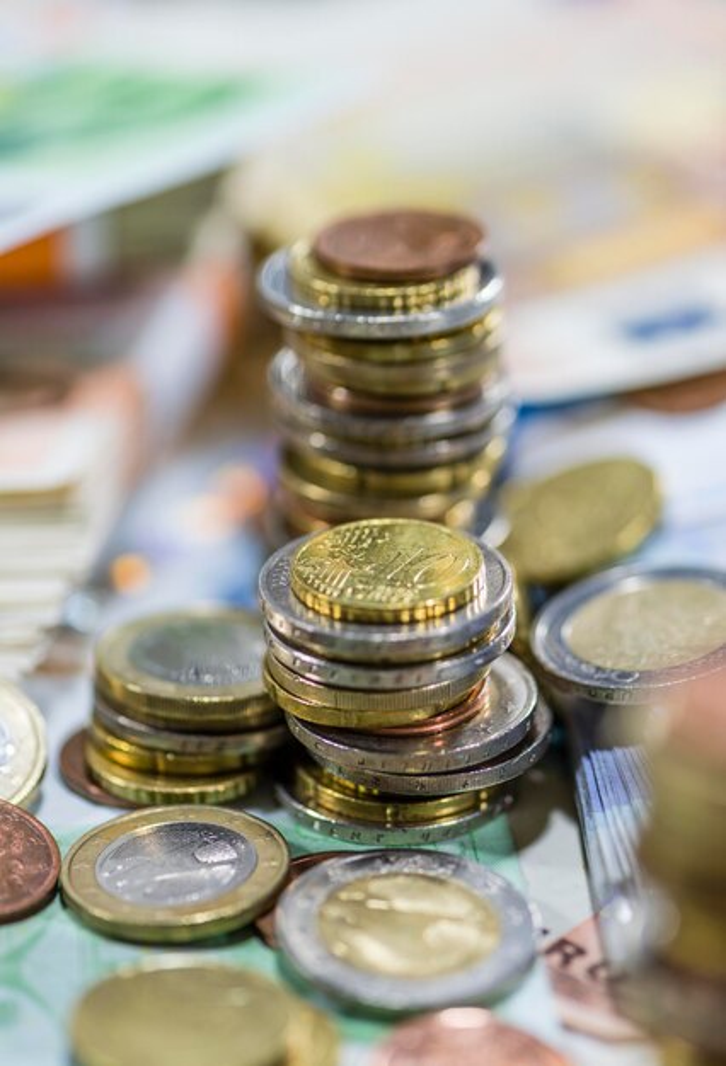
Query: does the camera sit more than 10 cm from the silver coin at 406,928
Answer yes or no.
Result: yes
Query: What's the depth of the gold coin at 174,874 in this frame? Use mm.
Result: Roughly 270 mm.
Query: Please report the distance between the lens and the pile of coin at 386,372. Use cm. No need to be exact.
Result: That's 31 cm.
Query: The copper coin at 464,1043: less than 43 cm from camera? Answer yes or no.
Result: yes
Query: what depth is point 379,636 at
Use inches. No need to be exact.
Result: 11 in or so.
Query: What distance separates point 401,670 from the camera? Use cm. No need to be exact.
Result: About 27 cm from the camera.
